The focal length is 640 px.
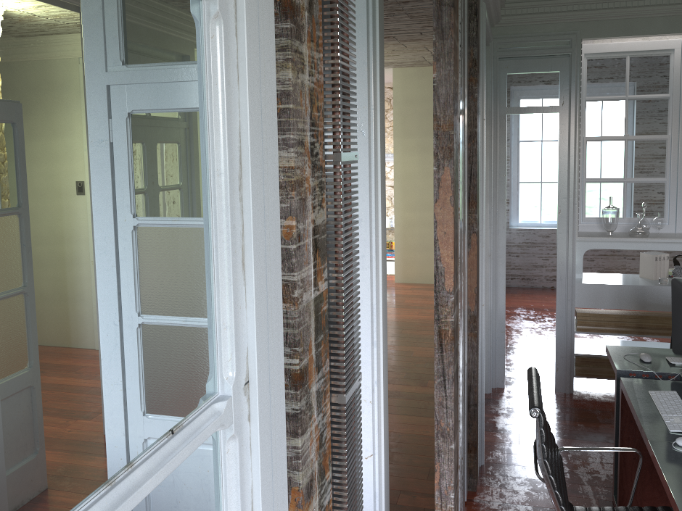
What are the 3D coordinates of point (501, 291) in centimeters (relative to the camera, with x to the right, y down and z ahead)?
(125, 27, 500)

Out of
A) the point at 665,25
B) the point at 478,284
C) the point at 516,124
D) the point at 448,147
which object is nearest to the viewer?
the point at 448,147

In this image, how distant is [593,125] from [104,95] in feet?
16.4

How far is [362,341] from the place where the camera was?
257 cm

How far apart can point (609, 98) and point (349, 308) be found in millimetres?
4513

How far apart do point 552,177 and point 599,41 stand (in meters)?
3.75

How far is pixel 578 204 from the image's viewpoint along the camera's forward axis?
474 centimetres

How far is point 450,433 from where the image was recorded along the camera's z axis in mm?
2255

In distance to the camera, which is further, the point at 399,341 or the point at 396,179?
the point at 396,179

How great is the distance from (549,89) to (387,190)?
6.34m

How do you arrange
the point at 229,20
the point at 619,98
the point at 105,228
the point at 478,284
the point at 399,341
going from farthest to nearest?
the point at 399,341
the point at 619,98
the point at 478,284
the point at 229,20
the point at 105,228

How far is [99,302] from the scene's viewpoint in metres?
0.53

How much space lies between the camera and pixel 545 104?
472 cm

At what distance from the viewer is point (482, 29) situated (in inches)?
137

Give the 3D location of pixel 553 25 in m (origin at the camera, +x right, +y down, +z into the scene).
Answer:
(1.55, -1.69, 4.58)

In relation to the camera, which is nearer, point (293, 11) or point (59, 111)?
point (59, 111)

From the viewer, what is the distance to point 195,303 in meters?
0.69

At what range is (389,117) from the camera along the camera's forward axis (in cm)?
1076

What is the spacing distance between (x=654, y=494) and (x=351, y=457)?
275 centimetres

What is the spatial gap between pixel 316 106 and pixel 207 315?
1.28 feet

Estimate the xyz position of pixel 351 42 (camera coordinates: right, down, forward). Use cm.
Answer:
(2, -35, 105)

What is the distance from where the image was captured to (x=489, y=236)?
4816 millimetres
